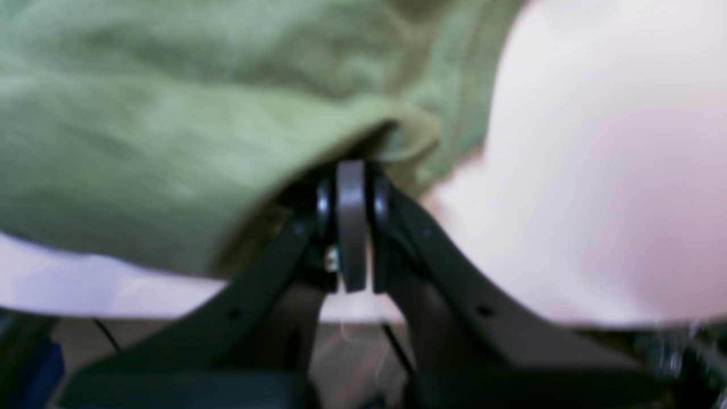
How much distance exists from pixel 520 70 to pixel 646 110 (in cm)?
12.5

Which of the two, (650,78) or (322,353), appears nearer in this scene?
(650,78)

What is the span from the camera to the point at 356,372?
1309mm

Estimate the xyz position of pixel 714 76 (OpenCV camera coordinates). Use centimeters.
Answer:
(28.2, -10.4, 24.5)

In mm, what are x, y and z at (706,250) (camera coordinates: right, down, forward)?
(364, 48, 324)

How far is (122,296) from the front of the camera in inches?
6.32

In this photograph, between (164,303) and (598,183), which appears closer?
(164,303)

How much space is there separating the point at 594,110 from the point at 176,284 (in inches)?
11.41

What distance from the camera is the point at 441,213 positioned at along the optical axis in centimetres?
20.7

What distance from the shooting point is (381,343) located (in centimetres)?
129.8

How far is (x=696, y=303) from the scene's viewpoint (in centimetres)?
35.6

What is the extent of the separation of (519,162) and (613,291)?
192 mm

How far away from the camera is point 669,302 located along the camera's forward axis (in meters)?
0.335

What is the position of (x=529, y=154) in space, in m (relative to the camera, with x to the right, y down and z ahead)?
(0.113, -0.035, 0.214)

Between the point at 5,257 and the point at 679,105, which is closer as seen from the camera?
the point at 5,257

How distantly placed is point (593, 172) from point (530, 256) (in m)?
0.079

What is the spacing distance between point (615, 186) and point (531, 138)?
0.340 feet

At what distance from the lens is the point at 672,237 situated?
0.976 ft

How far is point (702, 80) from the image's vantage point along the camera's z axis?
242 millimetres

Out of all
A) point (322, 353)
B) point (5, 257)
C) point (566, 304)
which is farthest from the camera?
point (322, 353)

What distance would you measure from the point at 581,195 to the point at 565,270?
68 millimetres

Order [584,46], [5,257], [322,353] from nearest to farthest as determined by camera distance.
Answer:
1. [5,257]
2. [584,46]
3. [322,353]

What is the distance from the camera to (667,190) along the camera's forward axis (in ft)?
0.888
